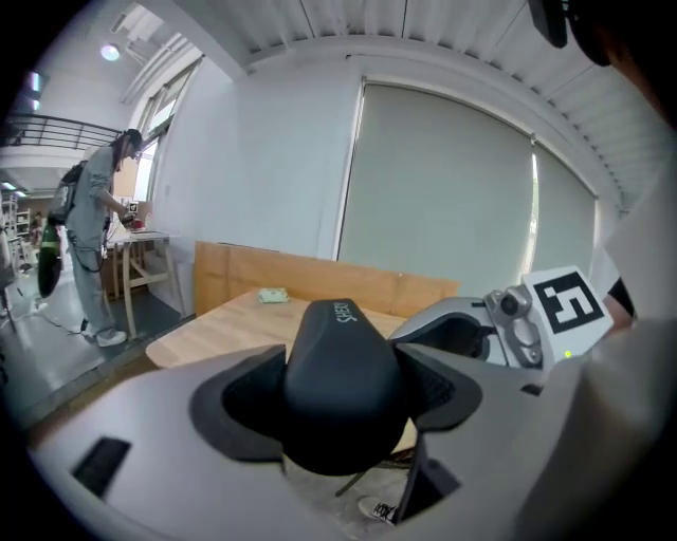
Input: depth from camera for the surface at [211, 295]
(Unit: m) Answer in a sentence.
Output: The estimated depth of the surface at [211, 295] from the camera is 1.098 m.
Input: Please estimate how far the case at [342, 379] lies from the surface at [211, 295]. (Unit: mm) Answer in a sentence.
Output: The direct distance between the case at [342, 379] and the surface at [211, 295] works out to 1477 mm.
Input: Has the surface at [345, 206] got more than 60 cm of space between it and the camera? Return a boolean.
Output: True
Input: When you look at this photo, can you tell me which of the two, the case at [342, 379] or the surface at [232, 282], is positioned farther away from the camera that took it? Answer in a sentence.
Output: Of the case at [342, 379] and the surface at [232, 282], the camera is farther from the surface at [232, 282].
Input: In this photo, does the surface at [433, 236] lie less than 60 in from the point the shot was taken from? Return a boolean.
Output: True
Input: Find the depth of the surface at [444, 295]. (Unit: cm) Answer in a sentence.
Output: The camera is separated from the surface at [444, 295] by 93.0 cm.
